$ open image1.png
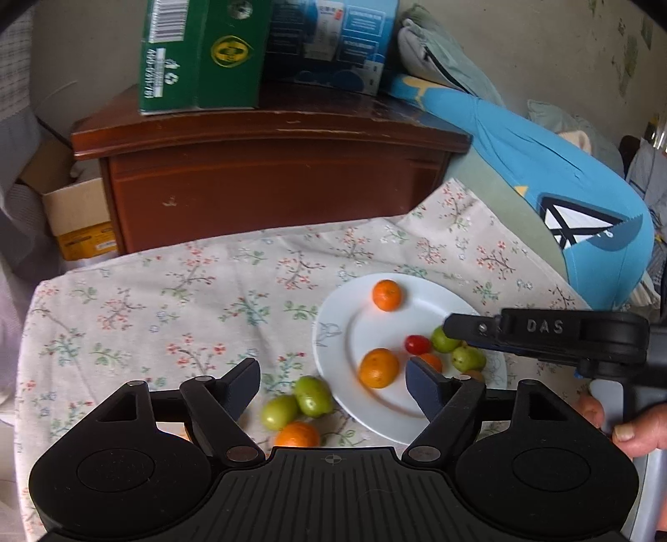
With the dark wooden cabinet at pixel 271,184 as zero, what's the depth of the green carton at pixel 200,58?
-5 inches.
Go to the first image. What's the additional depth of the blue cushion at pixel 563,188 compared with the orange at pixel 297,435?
3 inches.
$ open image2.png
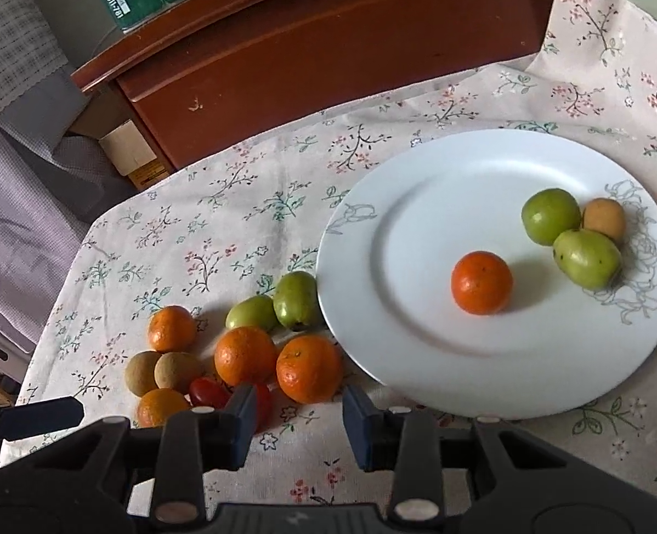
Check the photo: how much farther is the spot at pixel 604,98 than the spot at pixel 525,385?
4 inches.
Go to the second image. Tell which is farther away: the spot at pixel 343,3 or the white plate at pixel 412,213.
The spot at pixel 343,3.
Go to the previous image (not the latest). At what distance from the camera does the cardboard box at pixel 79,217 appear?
13 inches.
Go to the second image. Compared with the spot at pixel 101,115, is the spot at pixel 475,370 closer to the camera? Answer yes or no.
Yes.
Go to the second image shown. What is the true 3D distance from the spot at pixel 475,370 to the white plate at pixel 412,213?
5 inches.
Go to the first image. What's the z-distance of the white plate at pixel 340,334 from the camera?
11 inches.
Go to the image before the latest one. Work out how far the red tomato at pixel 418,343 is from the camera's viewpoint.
11 inches.
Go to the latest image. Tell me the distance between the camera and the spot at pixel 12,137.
17 inches.
